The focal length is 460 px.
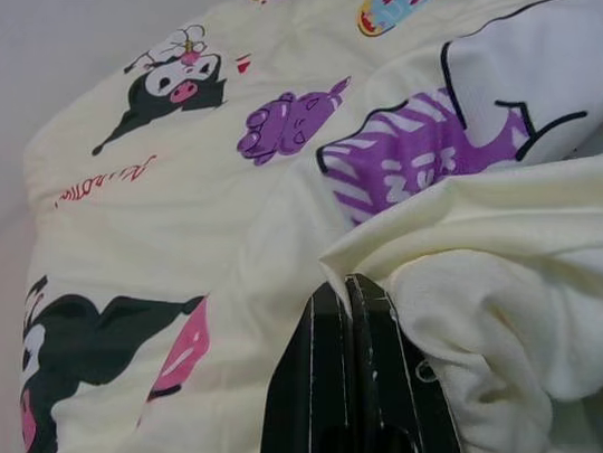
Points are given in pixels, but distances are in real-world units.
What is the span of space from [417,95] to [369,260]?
91mm

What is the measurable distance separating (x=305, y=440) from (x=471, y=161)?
126 millimetres

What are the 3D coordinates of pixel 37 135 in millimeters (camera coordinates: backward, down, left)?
(-710, -141, 410)

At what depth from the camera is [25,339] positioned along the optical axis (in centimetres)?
38.2

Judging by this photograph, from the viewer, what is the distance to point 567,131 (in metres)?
0.147

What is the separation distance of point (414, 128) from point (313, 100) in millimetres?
263

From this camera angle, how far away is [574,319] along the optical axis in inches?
3.27

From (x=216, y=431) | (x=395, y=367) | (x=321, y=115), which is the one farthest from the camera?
(x=321, y=115)

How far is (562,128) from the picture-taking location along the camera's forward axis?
0.484 feet

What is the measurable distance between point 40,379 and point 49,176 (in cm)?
37.9

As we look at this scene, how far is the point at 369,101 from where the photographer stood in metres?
0.180

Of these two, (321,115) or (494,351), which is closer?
(494,351)

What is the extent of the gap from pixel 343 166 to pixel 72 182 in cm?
50.8

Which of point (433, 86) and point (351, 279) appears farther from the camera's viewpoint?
point (433, 86)

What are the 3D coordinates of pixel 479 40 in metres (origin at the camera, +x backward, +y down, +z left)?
(-0.163, -0.068, -0.065)

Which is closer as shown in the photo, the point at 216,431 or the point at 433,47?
the point at 216,431

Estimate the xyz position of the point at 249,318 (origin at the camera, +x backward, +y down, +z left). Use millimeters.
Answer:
(-140, 28, 16)

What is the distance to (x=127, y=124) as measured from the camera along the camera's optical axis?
24.25 inches

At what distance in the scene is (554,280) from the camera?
8.8 cm

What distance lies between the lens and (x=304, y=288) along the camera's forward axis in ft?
0.444

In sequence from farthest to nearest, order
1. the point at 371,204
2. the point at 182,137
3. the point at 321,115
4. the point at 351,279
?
the point at 182,137
the point at 321,115
the point at 371,204
the point at 351,279

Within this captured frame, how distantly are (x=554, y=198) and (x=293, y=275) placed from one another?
73mm

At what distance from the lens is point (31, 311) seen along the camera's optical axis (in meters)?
0.401
